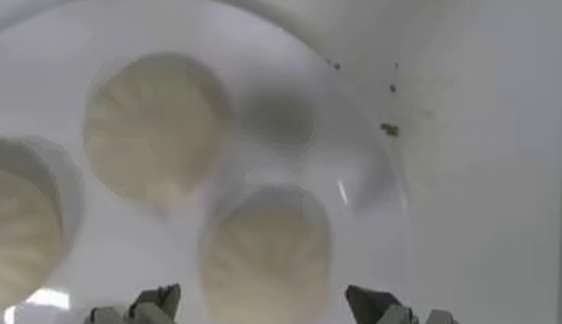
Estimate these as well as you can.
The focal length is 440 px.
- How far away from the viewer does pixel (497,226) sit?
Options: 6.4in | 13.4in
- 13.4in
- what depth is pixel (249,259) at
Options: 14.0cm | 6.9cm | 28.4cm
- 28.4cm
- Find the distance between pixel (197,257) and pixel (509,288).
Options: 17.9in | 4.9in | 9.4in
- 9.4in
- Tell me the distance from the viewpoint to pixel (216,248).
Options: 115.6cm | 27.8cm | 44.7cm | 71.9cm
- 27.8cm
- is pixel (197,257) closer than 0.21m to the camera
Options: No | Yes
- No
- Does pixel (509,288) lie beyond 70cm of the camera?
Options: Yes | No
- No
